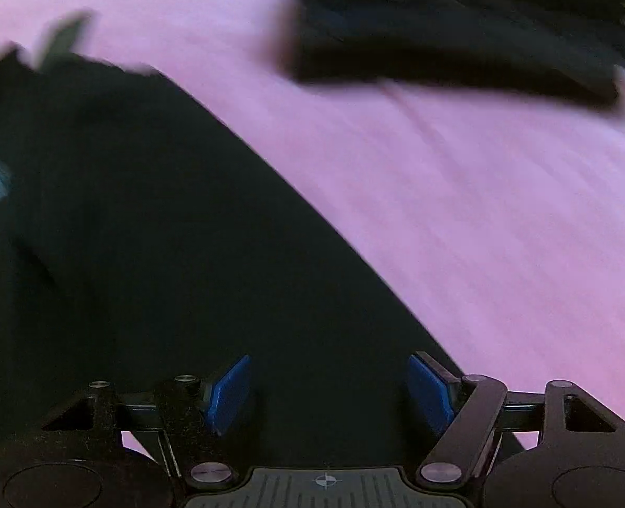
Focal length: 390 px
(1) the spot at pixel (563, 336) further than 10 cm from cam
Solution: Yes
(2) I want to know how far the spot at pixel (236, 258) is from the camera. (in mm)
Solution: 191
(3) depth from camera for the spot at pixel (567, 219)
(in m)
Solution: 0.230
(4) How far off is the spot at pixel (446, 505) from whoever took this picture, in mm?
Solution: 48
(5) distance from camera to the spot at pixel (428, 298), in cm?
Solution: 21.1
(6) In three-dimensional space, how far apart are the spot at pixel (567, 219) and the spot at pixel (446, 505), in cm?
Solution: 24.9
